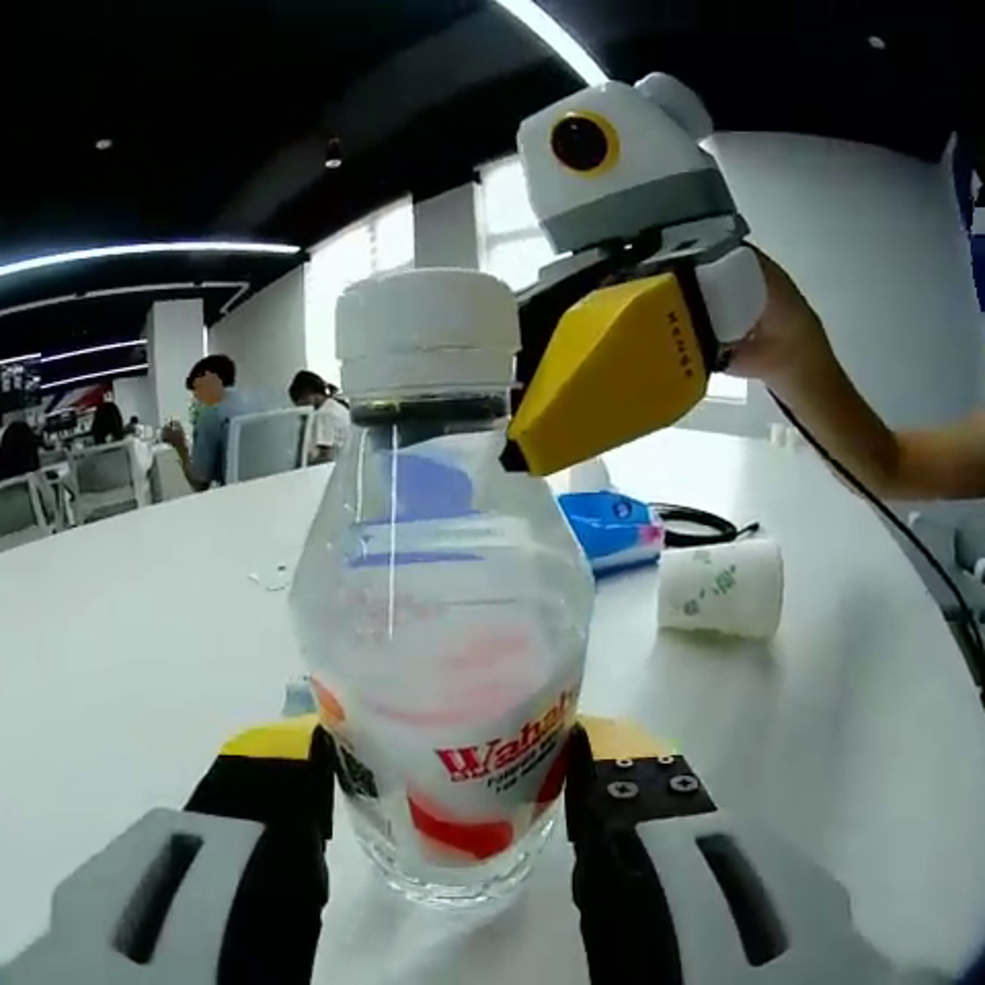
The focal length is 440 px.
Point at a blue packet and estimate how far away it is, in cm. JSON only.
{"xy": [612, 528], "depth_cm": 35.5}
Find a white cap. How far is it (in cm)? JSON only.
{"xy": [425, 335], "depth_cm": 6.7}
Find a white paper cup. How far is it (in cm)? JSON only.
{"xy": [721, 589], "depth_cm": 23.2}
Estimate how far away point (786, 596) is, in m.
0.290
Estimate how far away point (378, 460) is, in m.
0.074
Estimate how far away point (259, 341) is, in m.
4.885
